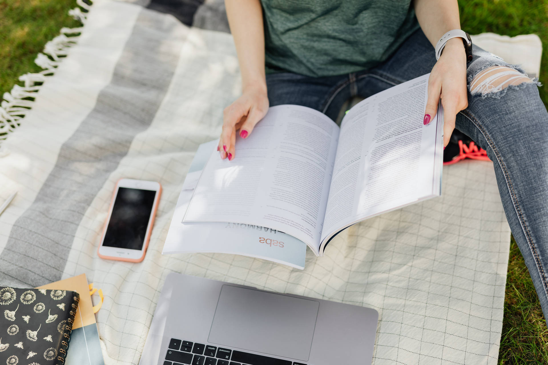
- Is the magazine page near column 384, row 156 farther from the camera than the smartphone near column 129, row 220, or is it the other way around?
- I'd go with the smartphone.
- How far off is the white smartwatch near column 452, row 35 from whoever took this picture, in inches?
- Roughly 27.5 in from the viewpoint.
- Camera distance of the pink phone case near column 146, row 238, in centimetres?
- I'd estimate 80.6 cm.
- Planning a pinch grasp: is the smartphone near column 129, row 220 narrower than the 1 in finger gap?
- No
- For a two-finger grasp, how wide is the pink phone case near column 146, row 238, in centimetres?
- Somewhere near 7.4 cm.
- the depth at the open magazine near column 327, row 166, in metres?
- Maybe 0.753 m.
